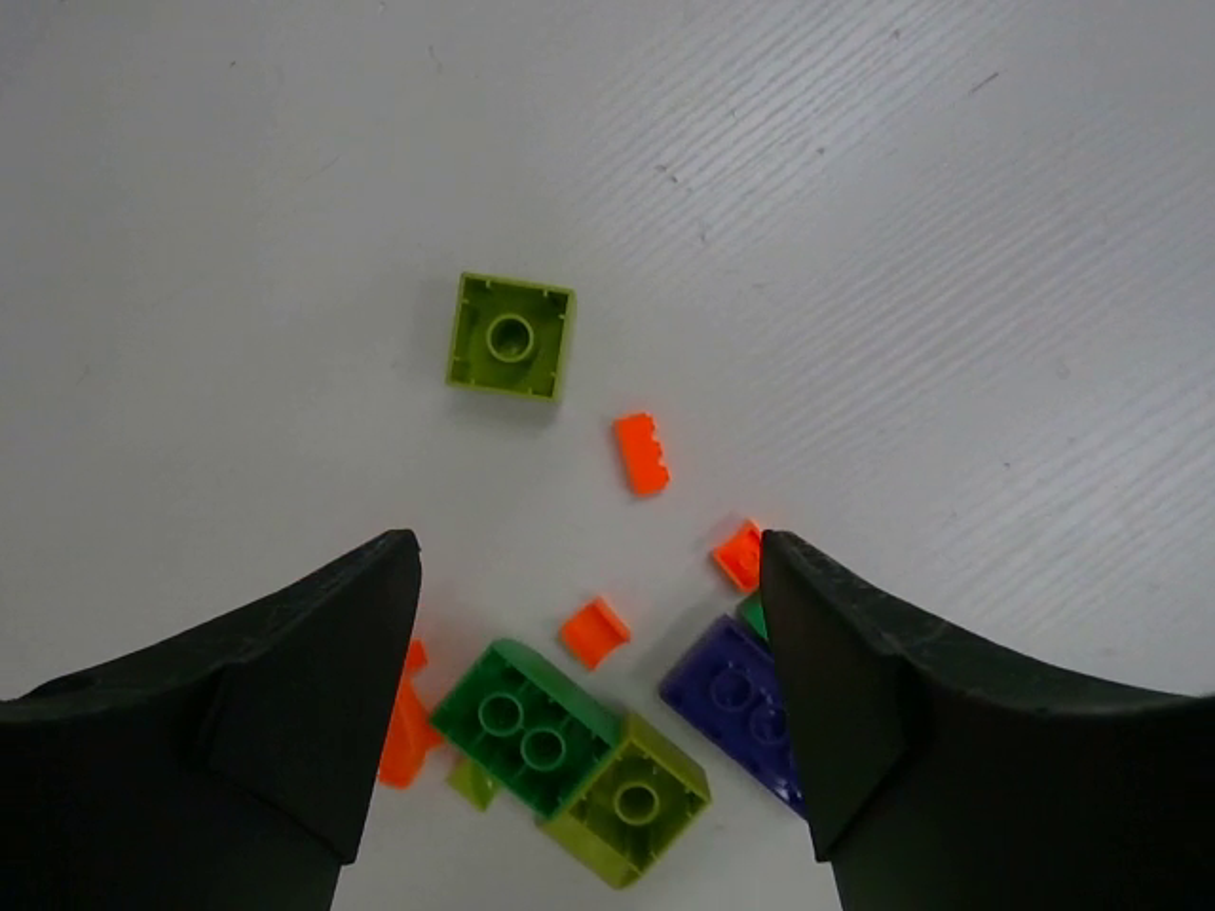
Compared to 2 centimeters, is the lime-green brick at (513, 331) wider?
Yes.
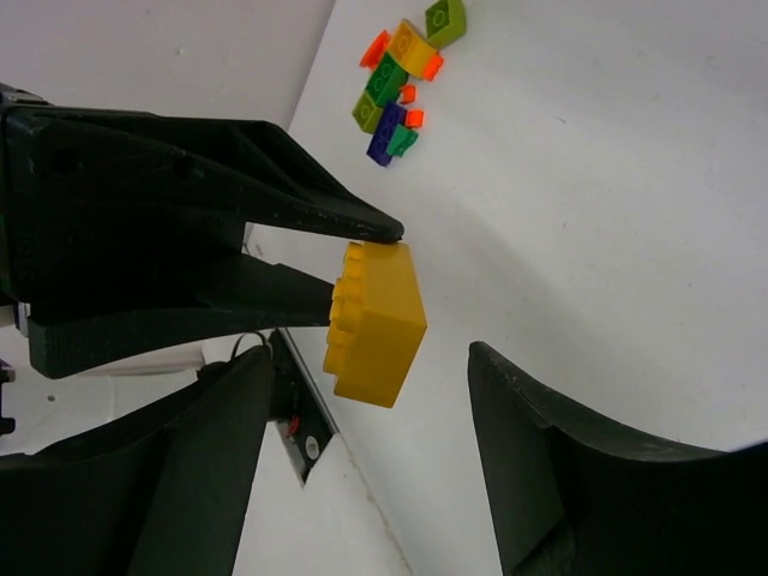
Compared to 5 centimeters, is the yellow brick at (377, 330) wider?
No.
